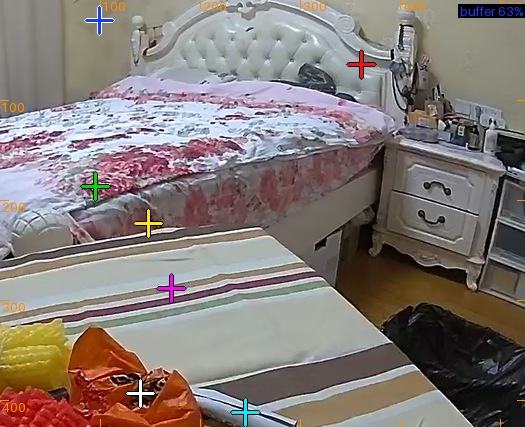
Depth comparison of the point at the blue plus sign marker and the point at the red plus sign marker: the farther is the point at the blue plus sign marker.
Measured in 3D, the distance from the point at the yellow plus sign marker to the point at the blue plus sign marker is 299.1 centimeters.
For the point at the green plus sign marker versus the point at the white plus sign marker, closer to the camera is the point at the white plus sign marker.
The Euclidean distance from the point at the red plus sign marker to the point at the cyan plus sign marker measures 223.4 centimeters.
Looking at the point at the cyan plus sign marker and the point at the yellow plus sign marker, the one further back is the point at the yellow plus sign marker.
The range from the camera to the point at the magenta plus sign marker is 40.8 centimeters.
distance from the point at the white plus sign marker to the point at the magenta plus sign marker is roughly 18.0 centimeters
